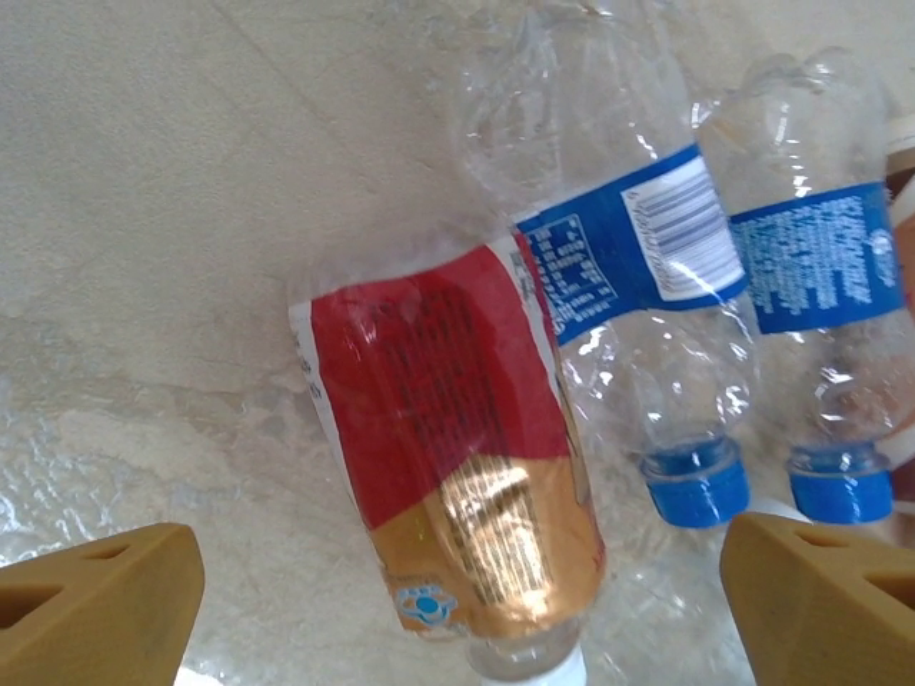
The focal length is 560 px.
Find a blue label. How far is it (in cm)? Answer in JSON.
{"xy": [818, 253], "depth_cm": 17.0}
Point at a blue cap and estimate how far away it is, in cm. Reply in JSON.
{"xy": [704, 499], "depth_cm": 17.2}
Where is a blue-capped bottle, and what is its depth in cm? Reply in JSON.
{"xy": [569, 122], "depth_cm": 14.1}
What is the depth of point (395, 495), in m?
0.122
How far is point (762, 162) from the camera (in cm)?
18.2
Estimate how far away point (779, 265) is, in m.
0.176
